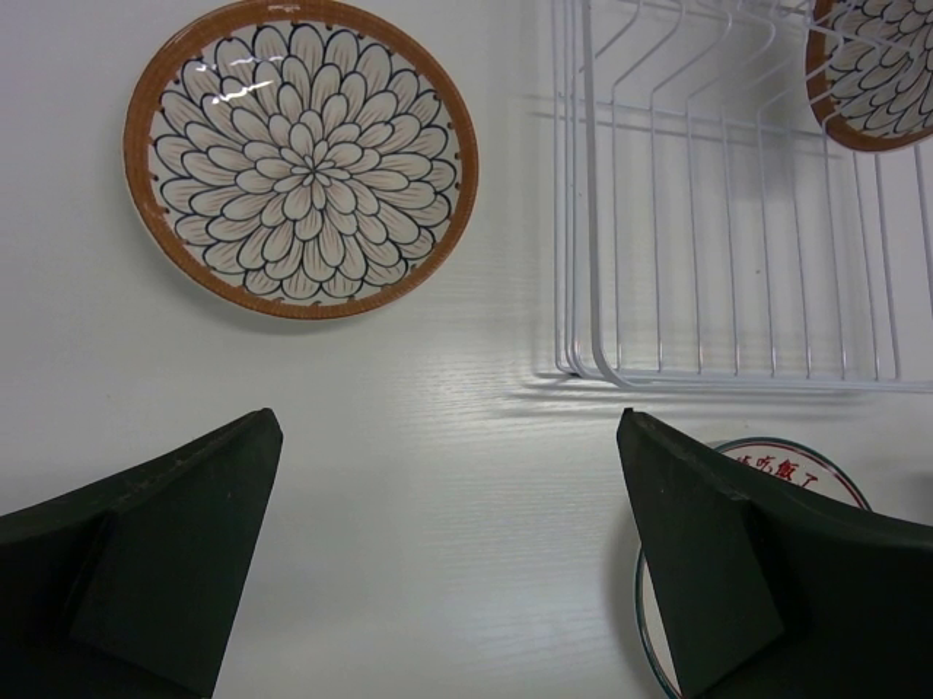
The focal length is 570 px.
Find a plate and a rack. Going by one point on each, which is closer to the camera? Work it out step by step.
Plate: at (301, 156), depth ≈ 35.9 cm
Rack: at (715, 219), depth ≈ 43.1 cm
Comparison: 35.9 < 43.1
Closer: plate
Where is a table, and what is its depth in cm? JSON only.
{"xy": [451, 552], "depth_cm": 34.8}
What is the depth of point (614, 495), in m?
0.377
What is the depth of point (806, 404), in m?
0.424
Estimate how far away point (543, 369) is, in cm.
38.0
